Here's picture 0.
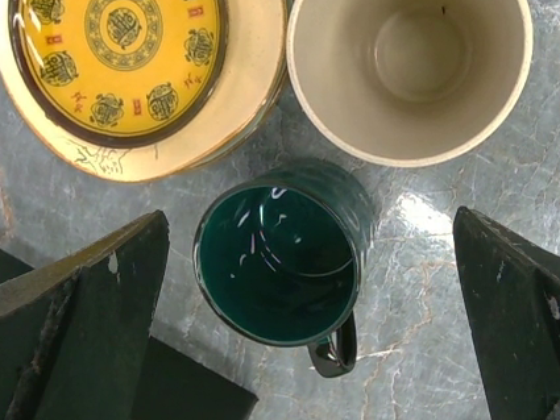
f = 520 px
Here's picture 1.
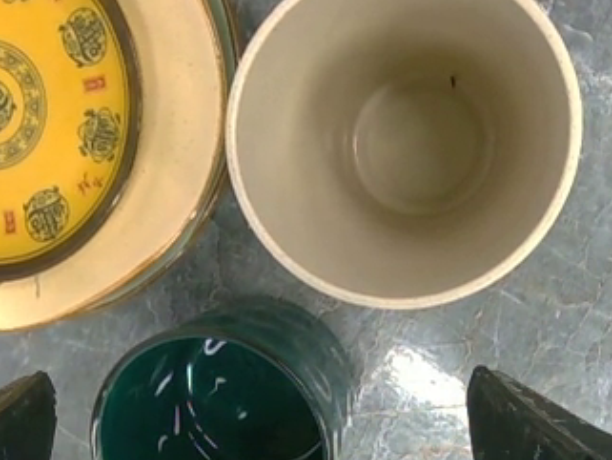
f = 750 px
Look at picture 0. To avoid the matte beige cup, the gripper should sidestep left.
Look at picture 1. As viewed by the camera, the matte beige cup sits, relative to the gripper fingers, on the right.
